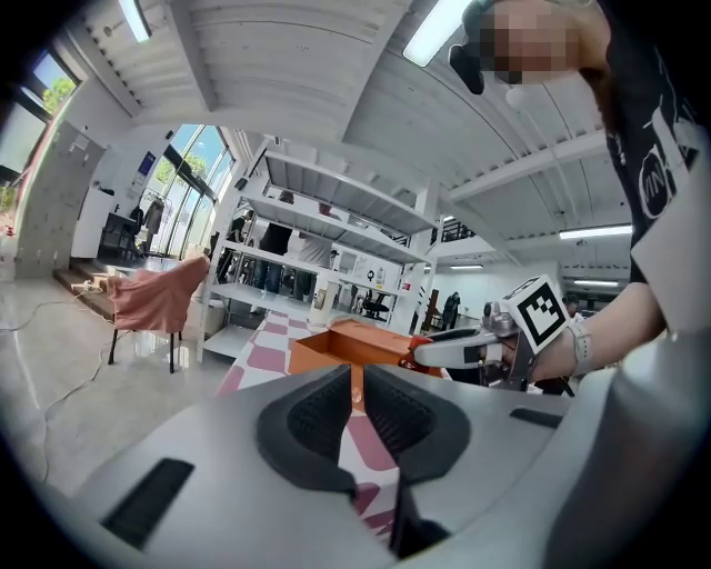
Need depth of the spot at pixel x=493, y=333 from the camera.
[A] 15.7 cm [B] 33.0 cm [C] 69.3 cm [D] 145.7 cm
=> [A] 15.7 cm
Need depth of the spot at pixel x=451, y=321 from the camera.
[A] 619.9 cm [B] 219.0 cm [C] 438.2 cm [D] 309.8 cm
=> [C] 438.2 cm
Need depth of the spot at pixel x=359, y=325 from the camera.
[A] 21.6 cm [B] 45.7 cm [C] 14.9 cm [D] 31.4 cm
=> [B] 45.7 cm
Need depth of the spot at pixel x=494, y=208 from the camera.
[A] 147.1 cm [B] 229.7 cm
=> [B] 229.7 cm
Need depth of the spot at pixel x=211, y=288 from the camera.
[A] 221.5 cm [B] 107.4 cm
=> [B] 107.4 cm
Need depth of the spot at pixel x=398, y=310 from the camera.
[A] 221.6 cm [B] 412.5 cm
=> [A] 221.6 cm
